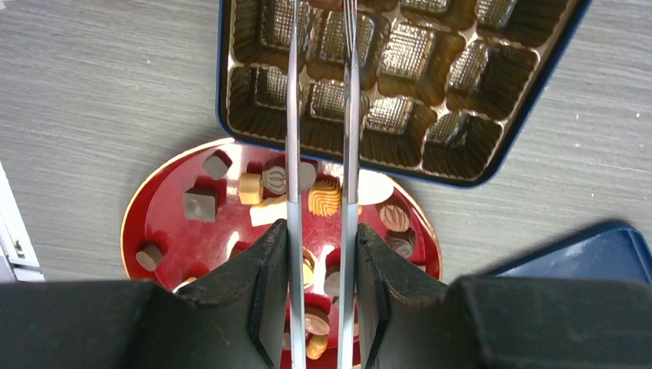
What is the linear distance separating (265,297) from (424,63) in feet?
0.659

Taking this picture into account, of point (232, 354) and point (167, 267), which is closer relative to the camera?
point (232, 354)

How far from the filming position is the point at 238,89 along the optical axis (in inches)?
8.57

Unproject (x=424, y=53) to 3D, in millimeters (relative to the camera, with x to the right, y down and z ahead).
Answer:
(68, -92, 228)

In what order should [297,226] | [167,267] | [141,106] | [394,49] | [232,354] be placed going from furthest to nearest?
[167,267]
[141,106]
[394,49]
[297,226]
[232,354]

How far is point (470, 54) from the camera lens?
0.738 feet

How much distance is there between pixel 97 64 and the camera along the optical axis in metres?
0.247

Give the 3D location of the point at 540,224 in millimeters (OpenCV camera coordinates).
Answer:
(196, 35, 301)

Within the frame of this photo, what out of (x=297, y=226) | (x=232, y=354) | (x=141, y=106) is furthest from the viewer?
(x=141, y=106)

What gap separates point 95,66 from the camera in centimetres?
24.8

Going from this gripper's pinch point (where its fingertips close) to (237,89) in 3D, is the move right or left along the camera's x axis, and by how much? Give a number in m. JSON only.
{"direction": "left", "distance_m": 0.055}

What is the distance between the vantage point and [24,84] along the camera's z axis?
0.847 ft

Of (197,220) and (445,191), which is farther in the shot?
(197,220)

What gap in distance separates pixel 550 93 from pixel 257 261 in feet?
0.826

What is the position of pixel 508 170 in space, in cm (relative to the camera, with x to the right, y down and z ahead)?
(15.2, -1.4, 27.4)

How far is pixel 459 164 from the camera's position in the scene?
23.7cm

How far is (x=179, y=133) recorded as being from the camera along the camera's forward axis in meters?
0.273

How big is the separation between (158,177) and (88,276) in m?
0.190

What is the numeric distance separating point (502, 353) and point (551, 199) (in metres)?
0.310

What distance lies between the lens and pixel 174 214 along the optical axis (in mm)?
314

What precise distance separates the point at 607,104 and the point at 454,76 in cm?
12.1

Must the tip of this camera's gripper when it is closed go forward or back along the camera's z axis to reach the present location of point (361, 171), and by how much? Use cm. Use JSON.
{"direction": "forward", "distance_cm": 10.8}

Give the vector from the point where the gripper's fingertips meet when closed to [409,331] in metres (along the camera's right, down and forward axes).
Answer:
(0.016, 0.007, -0.094)

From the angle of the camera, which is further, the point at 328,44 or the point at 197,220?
the point at 197,220

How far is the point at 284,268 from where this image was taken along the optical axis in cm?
12.9

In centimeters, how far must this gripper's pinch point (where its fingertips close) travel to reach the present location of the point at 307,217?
15.7

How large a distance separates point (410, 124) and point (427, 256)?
0.450 ft
